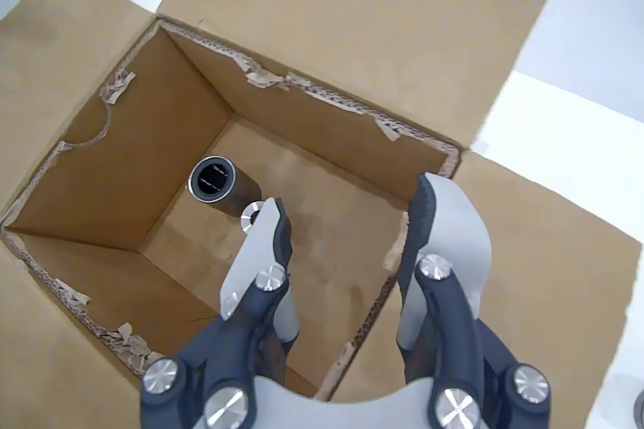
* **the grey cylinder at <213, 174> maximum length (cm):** 6.6
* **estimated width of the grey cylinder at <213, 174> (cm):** 4.5
